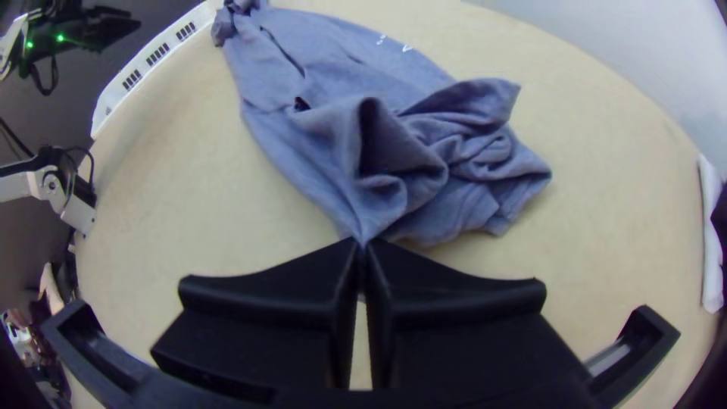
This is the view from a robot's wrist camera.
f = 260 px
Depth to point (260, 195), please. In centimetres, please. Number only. 20.1
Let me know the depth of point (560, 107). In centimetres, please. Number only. 20.0
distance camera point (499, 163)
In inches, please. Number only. 5.5
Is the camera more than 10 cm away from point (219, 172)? Yep
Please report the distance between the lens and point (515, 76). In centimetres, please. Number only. 22.9
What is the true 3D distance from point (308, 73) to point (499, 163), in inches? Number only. 7.2
